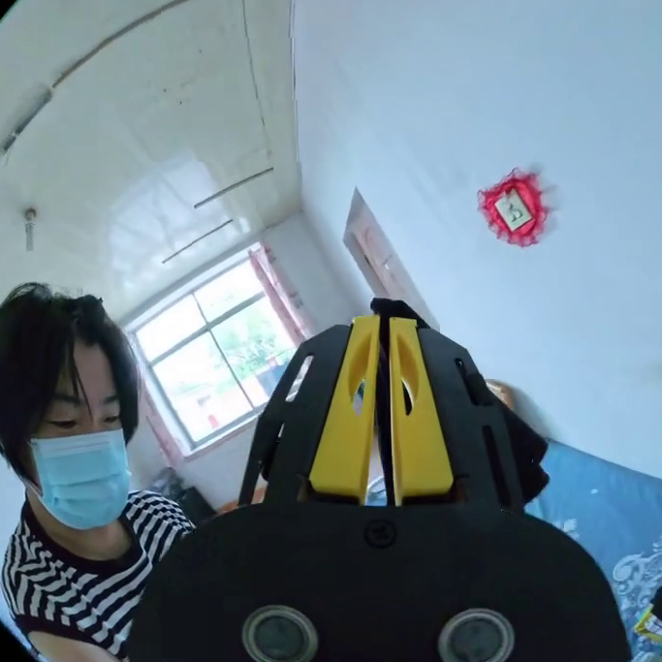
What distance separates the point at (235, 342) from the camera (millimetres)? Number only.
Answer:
3834
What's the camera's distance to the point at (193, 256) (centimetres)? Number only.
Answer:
343.5
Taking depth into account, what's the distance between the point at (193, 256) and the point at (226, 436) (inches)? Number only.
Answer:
96.4
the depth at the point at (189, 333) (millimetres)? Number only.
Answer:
3833
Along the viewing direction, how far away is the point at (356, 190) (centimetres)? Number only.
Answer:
173.9
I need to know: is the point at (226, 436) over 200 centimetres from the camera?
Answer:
Yep
